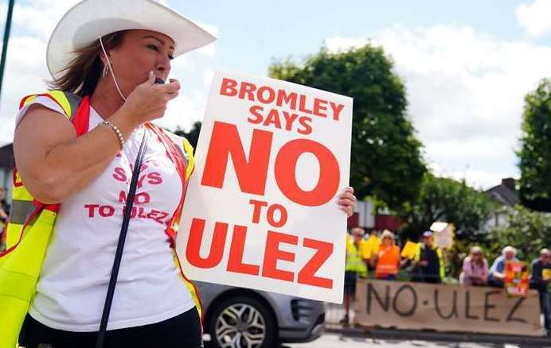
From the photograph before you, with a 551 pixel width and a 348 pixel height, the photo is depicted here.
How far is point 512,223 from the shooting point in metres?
30.3

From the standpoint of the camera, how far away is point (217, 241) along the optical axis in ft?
8.29

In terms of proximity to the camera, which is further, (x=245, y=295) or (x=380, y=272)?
(x=380, y=272)

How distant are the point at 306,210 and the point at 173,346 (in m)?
0.80

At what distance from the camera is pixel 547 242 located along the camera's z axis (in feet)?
91.8

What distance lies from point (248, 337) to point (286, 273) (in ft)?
19.7

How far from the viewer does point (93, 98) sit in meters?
2.13

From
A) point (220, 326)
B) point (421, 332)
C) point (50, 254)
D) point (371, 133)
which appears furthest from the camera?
point (371, 133)

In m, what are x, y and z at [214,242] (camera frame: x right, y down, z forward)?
(-0.22, 0.25, 2.52)

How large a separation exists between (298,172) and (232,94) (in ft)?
1.31

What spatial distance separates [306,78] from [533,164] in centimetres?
1355

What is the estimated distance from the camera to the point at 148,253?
6.60ft

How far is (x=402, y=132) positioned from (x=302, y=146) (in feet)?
113

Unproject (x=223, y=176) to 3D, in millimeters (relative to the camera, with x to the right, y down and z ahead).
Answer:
(-197, 11, 2584)

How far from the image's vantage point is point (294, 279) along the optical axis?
2543mm

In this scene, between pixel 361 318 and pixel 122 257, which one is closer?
pixel 122 257

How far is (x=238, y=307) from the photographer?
836 cm

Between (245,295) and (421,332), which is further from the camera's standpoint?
(421,332)

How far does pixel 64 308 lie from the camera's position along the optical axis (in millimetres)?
1890

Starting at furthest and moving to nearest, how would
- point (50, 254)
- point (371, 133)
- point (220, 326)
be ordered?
point (371, 133) > point (220, 326) > point (50, 254)

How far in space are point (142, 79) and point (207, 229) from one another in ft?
2.17

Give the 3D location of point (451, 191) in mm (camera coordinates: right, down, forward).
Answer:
(11756, 1200, 45875)

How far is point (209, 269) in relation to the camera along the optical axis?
250cm
